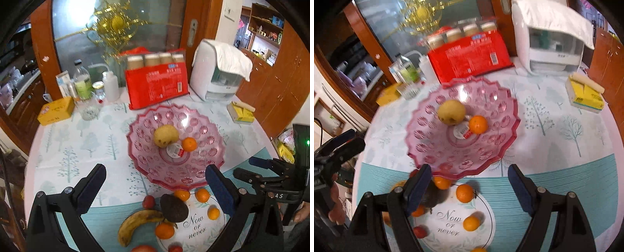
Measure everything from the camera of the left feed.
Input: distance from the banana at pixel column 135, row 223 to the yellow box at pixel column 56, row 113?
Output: 19.3 in
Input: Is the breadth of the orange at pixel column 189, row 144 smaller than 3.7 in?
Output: yes
